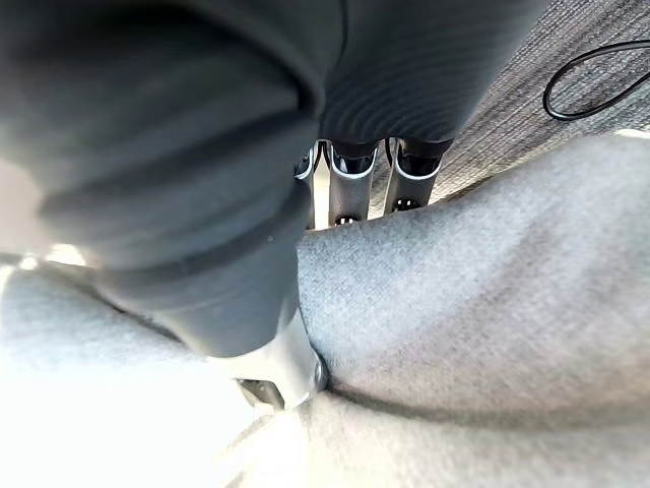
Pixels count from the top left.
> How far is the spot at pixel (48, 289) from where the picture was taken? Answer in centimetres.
7.1cm
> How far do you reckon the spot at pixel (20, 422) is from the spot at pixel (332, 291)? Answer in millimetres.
103mm
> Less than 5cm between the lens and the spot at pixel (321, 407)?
no
